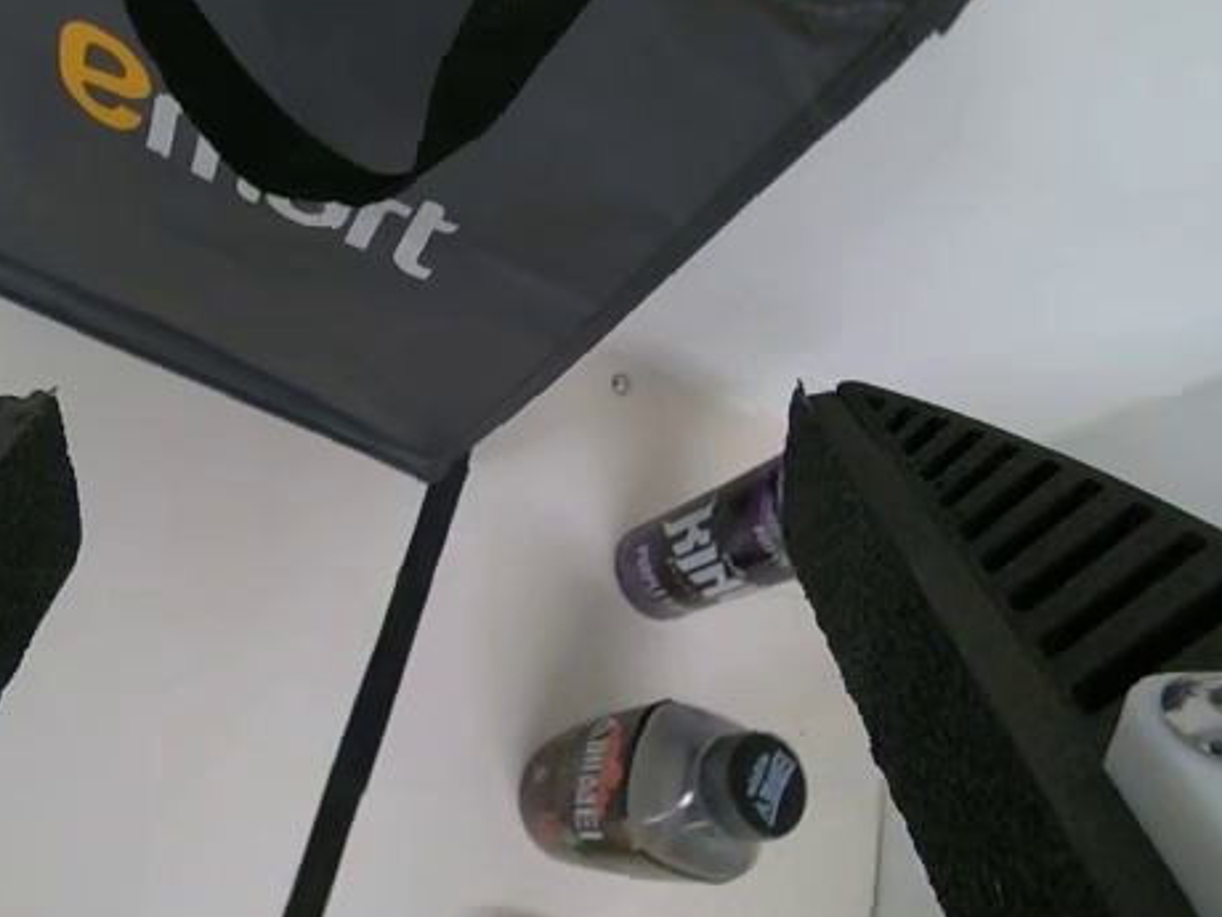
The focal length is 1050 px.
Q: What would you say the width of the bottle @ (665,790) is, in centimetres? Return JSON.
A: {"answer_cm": 6.8}
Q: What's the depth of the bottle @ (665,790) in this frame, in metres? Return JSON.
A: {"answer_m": 0.419}
